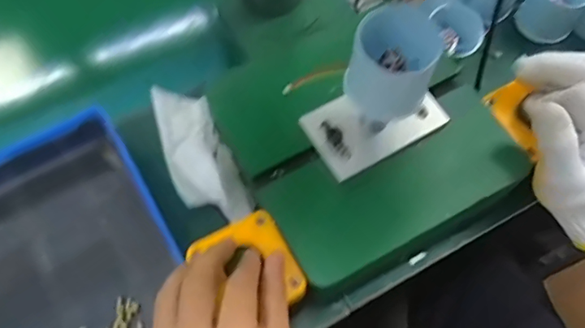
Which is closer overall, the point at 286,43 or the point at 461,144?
the point at 461,144

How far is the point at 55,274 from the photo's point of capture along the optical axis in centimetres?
41.3

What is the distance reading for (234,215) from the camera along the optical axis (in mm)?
410

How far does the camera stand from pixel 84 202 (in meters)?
0.434

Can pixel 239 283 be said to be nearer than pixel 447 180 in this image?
Yes

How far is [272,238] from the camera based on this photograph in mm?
363

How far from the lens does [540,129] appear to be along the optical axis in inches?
13.96

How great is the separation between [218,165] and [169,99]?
0.103 meters

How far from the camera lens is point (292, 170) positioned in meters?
0.393

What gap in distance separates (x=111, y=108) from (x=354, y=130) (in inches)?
10.21

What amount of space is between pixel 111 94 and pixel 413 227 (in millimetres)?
328

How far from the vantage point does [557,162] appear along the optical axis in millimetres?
360

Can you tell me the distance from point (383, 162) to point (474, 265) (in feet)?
1.120

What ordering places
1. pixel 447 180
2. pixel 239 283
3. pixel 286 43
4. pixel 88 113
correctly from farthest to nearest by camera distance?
1. pixel 286 43
2. pixel 88 113
3. pixel 447 180
4. pixel 239 283

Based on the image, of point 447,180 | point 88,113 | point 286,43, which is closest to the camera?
point 447,180

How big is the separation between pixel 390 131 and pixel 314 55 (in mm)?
127

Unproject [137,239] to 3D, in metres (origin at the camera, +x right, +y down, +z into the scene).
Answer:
(-0.129, 0.062, 0.422)

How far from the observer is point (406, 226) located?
371 millimetres

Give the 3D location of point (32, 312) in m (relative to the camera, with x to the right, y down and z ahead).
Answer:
(-0.207, 0.119, 0.404)

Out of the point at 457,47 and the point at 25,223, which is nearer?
the point at 25,223

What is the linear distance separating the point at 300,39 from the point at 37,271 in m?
0.298

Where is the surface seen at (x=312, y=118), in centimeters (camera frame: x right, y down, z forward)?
(1.5, -3.5, 38.6)

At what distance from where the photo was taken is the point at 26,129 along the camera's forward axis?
488mm
